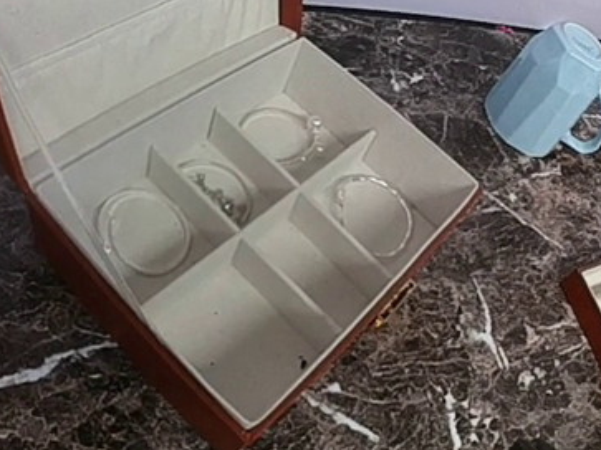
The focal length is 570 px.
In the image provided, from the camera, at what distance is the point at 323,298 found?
0.356 m

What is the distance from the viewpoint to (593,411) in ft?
1.221

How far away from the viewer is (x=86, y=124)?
30.2cm

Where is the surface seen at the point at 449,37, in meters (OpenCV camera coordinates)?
(0.159, -0.195, 0.564)

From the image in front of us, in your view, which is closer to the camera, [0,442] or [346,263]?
[0,442]

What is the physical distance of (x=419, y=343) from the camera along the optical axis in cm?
36.4

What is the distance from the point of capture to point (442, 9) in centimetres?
60.6

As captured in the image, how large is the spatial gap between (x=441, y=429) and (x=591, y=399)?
0.447 ft

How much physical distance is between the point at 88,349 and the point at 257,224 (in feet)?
0.405

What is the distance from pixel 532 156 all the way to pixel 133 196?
1.176 feet

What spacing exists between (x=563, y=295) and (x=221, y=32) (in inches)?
12.86

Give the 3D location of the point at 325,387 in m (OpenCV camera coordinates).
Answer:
(0.015, 0.097, 0.330)

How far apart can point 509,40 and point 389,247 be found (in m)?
0.360

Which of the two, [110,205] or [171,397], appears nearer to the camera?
[171,397]

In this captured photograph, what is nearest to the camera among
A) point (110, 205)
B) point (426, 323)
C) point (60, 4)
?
point (60, 4)

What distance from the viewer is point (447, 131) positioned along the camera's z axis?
481 mm

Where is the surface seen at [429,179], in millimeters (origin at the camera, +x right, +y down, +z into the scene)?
(90, -31, 390)

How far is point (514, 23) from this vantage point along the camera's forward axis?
2.150 ft

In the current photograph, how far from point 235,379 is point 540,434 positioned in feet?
0.698

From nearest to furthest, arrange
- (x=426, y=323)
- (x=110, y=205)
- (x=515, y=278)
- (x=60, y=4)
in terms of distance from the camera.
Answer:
1. (x=60, y=4)
2. (x=110, y=205)
3. (x=426, y=323)
4. (x=515, y=278)

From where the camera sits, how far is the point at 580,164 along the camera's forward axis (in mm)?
518

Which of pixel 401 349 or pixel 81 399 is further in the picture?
pixel 401 349

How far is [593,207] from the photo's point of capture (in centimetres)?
49.0
